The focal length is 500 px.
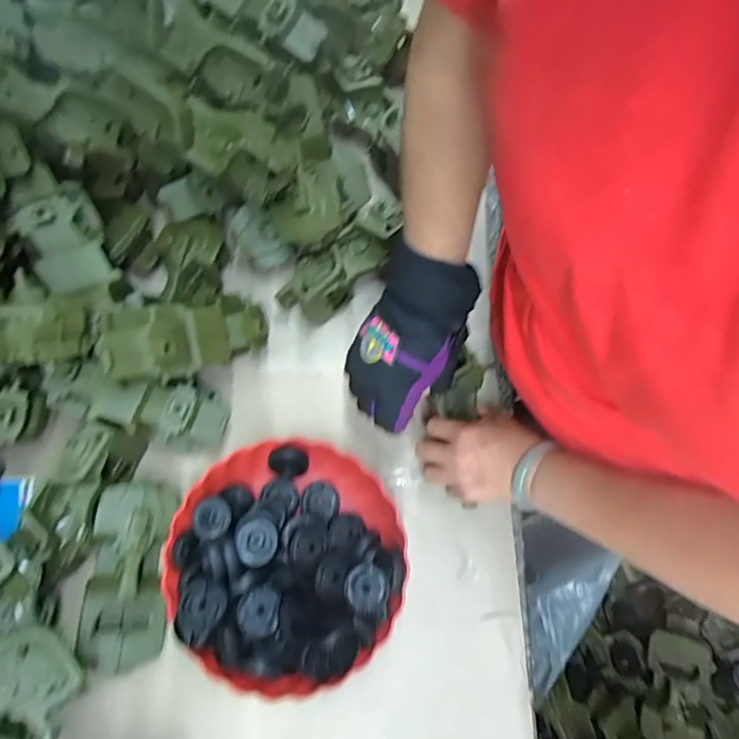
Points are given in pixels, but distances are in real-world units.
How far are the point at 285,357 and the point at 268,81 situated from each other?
29.2 cm

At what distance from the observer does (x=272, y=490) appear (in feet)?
1.857

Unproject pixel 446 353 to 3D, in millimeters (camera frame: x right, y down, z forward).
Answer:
(72, -15, 465)

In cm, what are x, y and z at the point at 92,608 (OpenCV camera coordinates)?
(-26.7, 23.0, 48.2)

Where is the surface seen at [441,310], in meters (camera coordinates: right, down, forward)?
(0.066, -0.054, 0.458)

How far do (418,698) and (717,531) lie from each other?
365mm

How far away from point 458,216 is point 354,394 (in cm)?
20.9

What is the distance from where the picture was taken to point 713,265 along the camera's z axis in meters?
0.188

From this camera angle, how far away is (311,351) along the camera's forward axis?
0.611 m

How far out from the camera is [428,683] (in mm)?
523

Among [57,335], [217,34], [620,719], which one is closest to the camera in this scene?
[57,335]

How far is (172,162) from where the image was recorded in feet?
1.796

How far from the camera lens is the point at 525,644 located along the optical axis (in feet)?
1.721

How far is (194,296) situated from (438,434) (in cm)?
32.9

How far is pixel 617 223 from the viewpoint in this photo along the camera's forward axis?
209 millimetres

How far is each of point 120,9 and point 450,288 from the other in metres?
0.408

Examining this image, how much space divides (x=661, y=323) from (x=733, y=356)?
0.030 m

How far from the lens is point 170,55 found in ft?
1.573

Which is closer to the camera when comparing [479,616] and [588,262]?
[588,262]

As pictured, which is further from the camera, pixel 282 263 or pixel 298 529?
pixel 282 263

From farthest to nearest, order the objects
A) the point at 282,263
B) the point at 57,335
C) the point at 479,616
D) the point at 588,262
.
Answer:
the point at 282,263, the point at 479,616, the point at 57,335, the point at 588,262

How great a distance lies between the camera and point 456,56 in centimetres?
32.5

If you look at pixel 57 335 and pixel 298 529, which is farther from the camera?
pixel 298 529
